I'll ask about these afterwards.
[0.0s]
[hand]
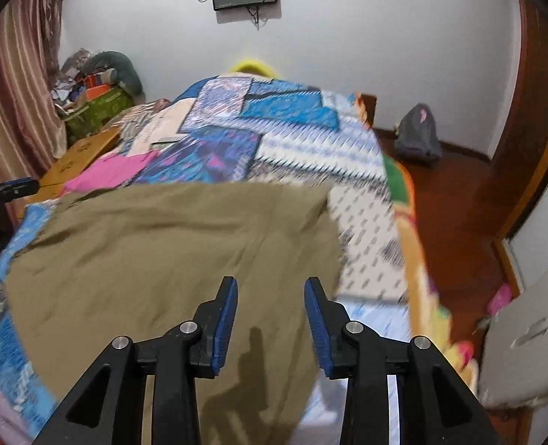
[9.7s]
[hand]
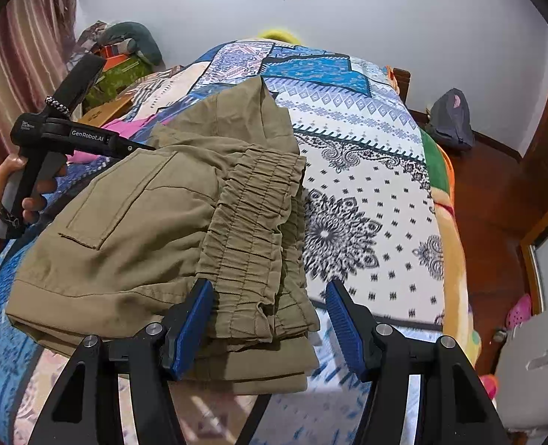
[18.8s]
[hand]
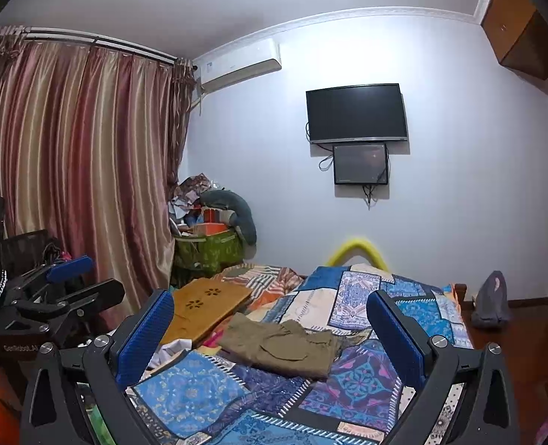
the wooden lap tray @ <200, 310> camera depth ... 890 mm.
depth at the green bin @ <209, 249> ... 1749 mm.
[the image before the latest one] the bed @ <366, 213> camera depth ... 216 mm.
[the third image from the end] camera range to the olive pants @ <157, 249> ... 209 mm.
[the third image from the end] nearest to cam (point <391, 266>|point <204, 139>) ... Point <391, 266>.
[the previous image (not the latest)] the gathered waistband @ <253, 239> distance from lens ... 141 mm.
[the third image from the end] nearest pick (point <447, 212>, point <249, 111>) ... Point <249, 111>.
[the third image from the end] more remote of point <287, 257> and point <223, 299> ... Point <287, 257>.
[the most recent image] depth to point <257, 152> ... 1944 mm.
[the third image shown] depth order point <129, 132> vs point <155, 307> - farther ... Point <129, 132>.
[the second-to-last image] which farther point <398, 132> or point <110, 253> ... Point <398, 132>.
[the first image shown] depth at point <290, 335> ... 178 mm.
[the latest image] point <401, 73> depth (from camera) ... 1277 mm.
